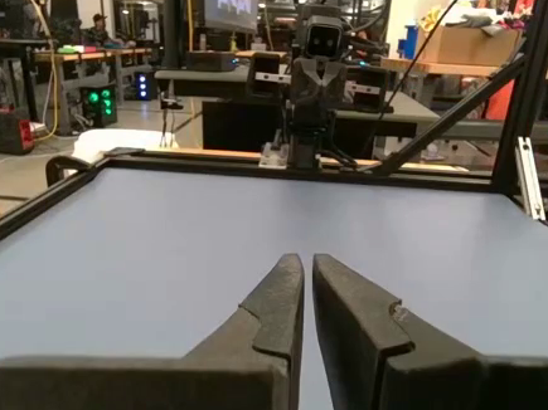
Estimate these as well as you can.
i need the depth for the spot at pixel (112, 258)
Answer:
Around 0.47 meters.
Which is more close to camera, the spot at pixel (299, 302) or the spot at pixel (83, 115)?
Answer:
Looks like the spot at pixel (299, 302).
Need to know if the spot at pixel (132, 82) is further from the camera than the spot at pixel (27, 101).
Answer:
yes
Give me the depth of the spot at pixel (17, 152).
Answer:
3.67 meters or so.
So how far away from us is the spot at pixel (105, 8) in this picture?
Answer:
Looks like 4.79 meters.
